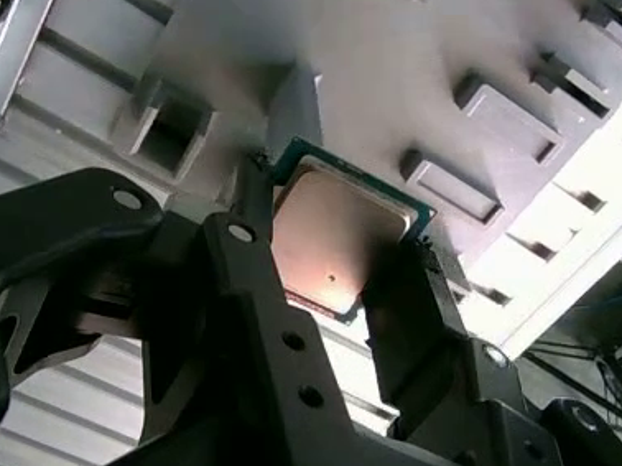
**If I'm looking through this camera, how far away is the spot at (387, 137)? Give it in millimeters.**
Roughly 351 mm from the viewpoint.

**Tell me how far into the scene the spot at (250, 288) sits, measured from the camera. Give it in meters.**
It's about 0.097 m away.

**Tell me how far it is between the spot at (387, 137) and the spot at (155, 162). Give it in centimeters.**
12.3 cm

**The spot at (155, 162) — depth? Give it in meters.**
Roughly 0.313 m from the viewpoint.

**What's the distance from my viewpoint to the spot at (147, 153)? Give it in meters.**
0.312 m from the camera.

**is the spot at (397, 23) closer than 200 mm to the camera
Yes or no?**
no

